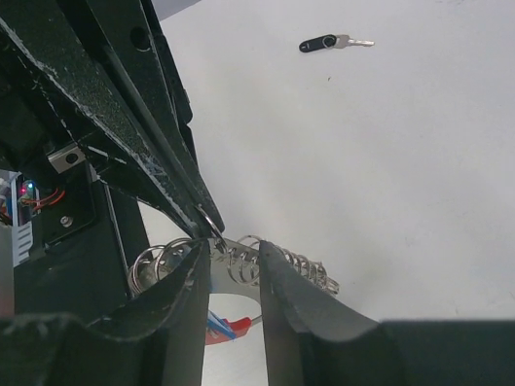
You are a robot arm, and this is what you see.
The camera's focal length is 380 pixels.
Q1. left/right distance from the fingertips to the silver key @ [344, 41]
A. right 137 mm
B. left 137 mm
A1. A

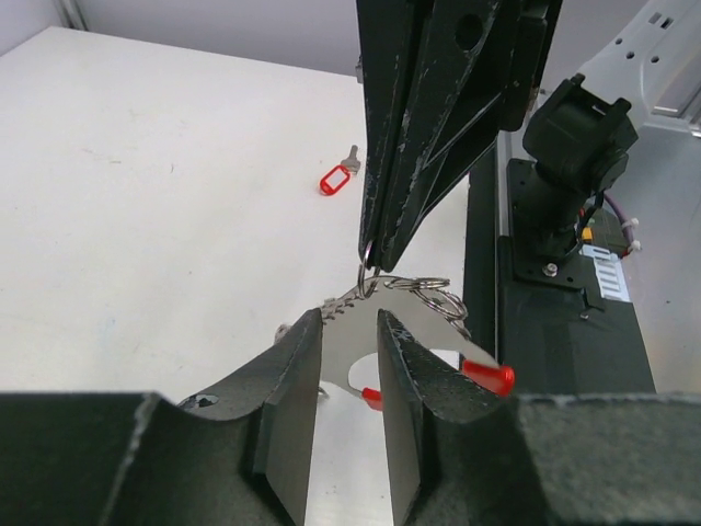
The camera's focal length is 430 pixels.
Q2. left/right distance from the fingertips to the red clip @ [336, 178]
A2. left 18 mm

